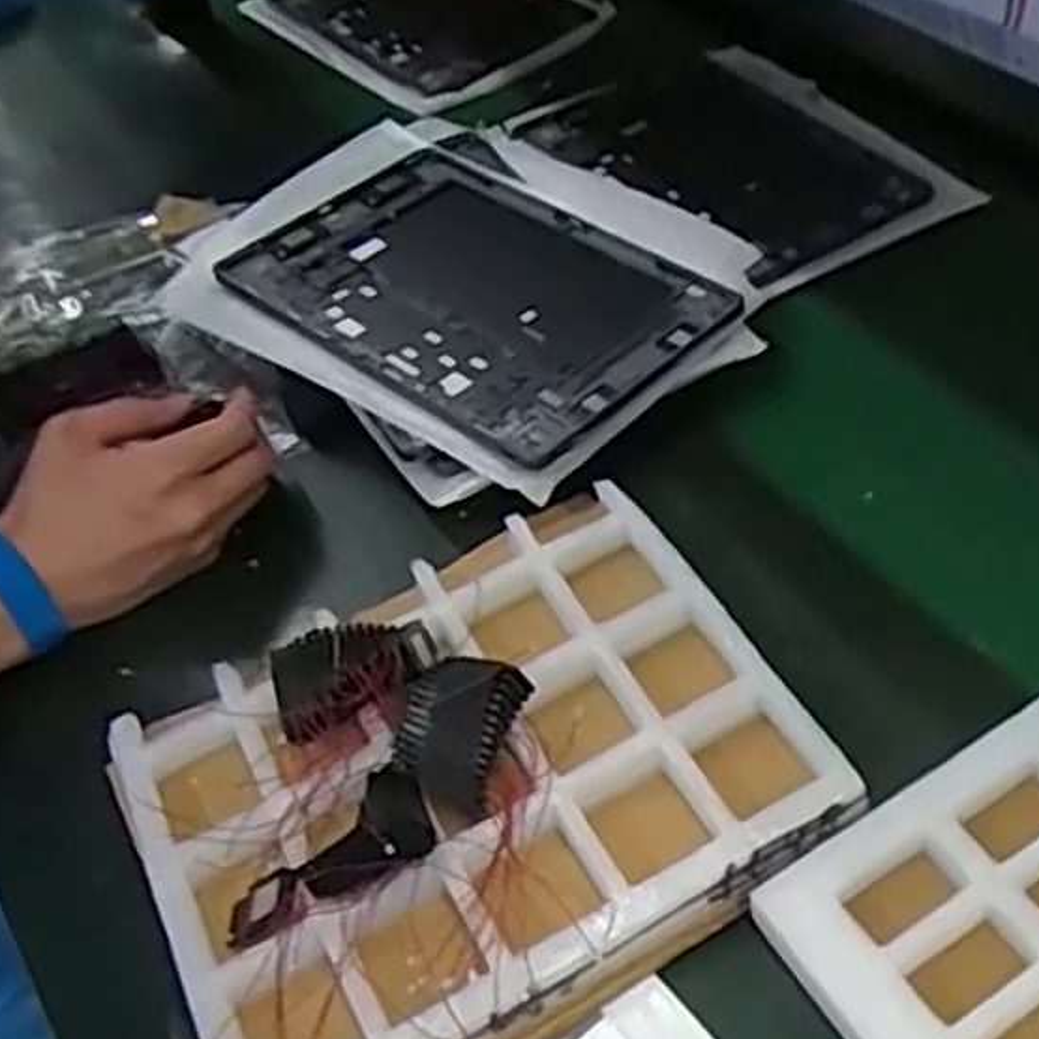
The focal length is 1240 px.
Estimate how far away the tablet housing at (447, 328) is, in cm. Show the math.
Edges: (216, 265), (742, 302)
Real span ~ 29.6 cm
Span in the image = sqrt((742 - 216)**2 + (302 - 265)**2) = 527 px
Depth = focal length * real span / span in the image = 1240 * 29.6 / 527 = 69.6 cm
